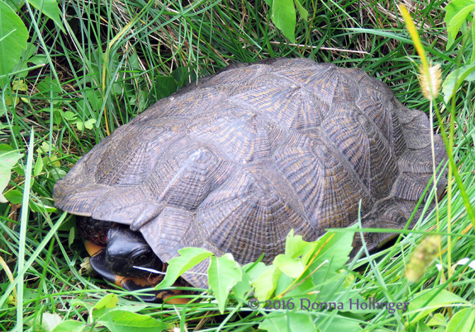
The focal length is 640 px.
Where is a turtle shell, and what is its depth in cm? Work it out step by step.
Location: (258, 162)
Edges: (53, 192), (439, 138)
Size in pixels = √((439 − 53)² + (192 − 138)²) = 390 px
Physical size ≈ 19.2 cm
Distance = focal length × physical size / size in pixels = 640 × 19.2 / 390 = 31.5 cm
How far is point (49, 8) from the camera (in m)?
0.294
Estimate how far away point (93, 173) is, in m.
0.329
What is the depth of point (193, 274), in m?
0.286
